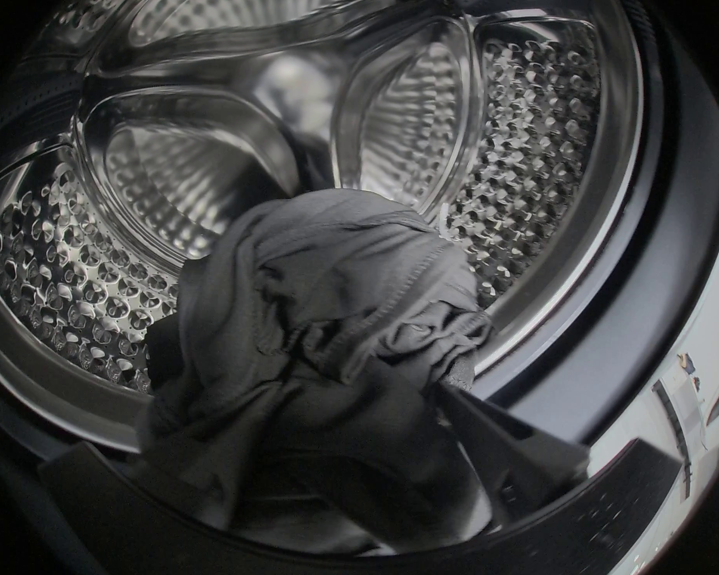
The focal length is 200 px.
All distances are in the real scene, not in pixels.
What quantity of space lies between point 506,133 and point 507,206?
10.8 centimetres

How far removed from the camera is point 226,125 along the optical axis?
128mm

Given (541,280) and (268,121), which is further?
(268,121)

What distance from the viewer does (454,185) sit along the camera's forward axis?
285mm

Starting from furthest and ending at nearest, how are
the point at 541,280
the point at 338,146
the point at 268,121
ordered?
the point at 338,146
the point at 268,121
the point at 541,280

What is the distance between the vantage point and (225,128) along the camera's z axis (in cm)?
13.0

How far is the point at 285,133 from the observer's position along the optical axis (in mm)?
148

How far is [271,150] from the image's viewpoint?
15.5 centimetres

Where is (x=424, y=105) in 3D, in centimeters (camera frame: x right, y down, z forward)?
(8.8, -24.2, 20.3)

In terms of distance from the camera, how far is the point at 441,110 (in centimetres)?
21.9

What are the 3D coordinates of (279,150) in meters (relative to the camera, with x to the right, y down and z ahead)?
(-0.074, -0.128, 0.157)

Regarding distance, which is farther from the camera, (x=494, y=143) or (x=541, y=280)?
(x=494, y=143)

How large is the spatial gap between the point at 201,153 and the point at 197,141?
1.3cm

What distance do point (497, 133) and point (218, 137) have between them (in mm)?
344

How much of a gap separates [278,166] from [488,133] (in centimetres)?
29.4

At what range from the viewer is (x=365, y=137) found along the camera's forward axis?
0.18m

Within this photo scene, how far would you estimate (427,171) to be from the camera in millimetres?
282

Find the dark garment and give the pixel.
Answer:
[327, 297]
